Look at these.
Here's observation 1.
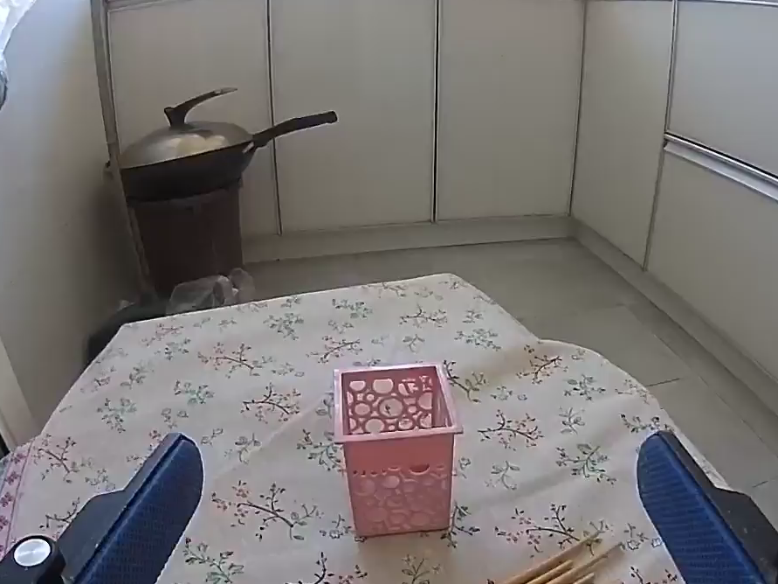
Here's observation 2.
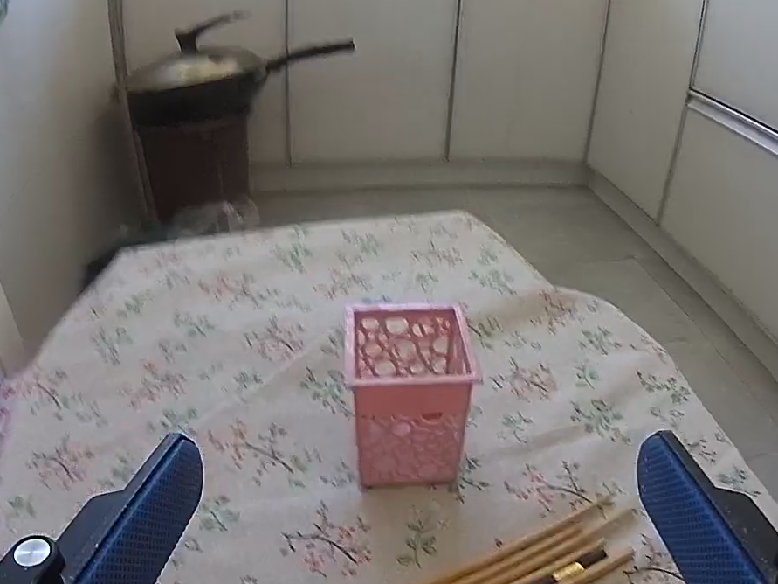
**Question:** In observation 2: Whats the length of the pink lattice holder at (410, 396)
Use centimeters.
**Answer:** 12 centimeters

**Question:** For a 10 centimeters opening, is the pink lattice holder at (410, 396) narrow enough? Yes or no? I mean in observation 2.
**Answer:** yes

